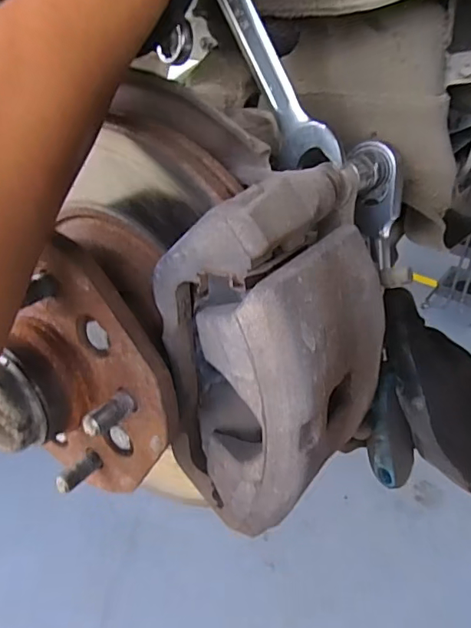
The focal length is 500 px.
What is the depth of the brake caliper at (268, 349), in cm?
25.5
